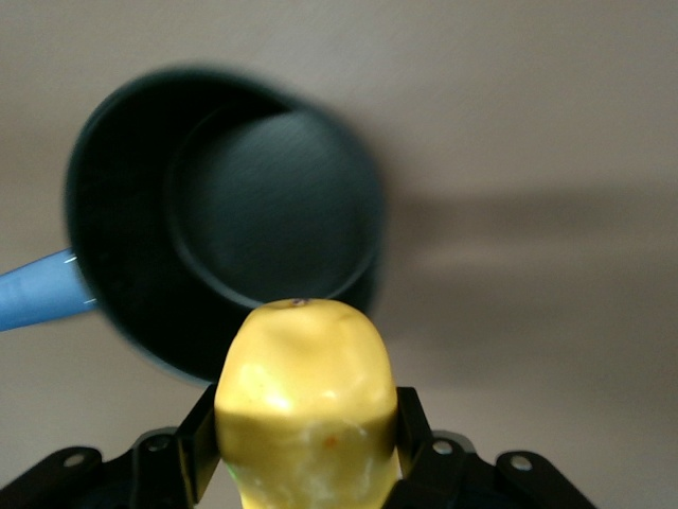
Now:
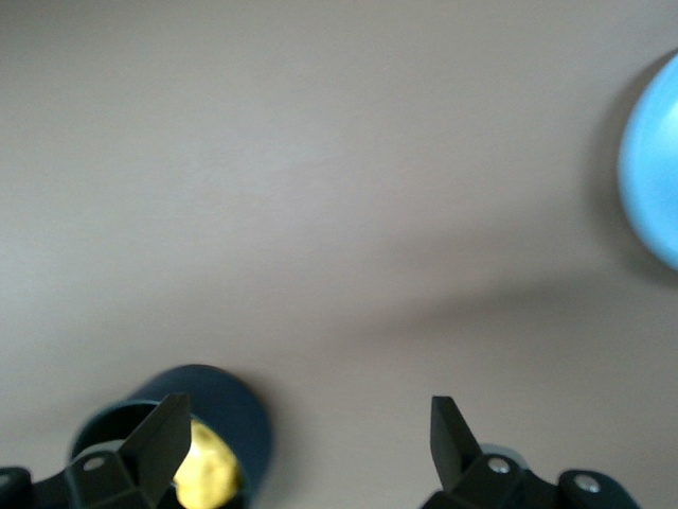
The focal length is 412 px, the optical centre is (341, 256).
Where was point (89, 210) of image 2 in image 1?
out of view
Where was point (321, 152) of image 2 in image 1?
out of view
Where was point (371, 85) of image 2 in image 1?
out of view
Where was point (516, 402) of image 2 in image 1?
out of view
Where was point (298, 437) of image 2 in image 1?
[427, 230]
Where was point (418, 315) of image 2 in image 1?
out of view
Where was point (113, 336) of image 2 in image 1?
[153, 21]
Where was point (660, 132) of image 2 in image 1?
out of view
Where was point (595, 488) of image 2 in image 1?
on the gripper
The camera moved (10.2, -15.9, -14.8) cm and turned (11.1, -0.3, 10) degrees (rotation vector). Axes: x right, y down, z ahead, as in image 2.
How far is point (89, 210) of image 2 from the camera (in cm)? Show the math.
In image 1: out of view, so can't triangulate
Depth ≈ 41.1 cm
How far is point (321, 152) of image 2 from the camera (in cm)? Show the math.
In image 1: out of view, so can't triangulate
Depth ≈ 36.7 cm
